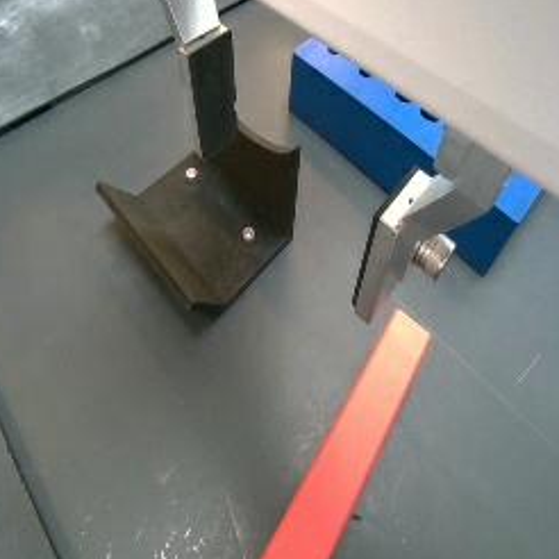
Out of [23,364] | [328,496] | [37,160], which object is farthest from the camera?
[37,160]

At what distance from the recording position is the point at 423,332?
0.733 ft

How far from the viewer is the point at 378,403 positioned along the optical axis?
0.665 ft

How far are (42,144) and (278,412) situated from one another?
30.9 centimetres

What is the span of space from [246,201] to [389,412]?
0.179m

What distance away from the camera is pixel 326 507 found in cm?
17.7

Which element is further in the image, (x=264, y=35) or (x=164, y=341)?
(x=264, y=35)

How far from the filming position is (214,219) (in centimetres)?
30.1

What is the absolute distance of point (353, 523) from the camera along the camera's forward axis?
0.211 metres

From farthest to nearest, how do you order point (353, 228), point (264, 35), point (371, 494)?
point (264, 35) > point (353, 228) > point (371, 494)

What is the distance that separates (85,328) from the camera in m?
0.258

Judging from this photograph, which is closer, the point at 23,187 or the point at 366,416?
the point at 366,416

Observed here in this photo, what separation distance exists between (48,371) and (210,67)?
7.81 inches

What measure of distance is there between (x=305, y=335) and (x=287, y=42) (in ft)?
1.024

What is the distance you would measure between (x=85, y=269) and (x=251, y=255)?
5.31 inches

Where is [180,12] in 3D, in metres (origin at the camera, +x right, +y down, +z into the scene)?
(-0.040, -0.082, 0.142)

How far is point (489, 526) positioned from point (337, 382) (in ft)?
0.353

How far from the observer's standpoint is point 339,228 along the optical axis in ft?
1.024

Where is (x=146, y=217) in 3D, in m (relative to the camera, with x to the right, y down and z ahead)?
(-0.109, -0.038, 0.286)

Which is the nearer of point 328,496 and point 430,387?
point 328,496

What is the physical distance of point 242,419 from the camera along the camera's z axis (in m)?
0.235

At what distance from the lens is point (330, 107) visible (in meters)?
0.338

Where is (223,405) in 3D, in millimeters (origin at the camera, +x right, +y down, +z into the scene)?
(-38, 64, 238)
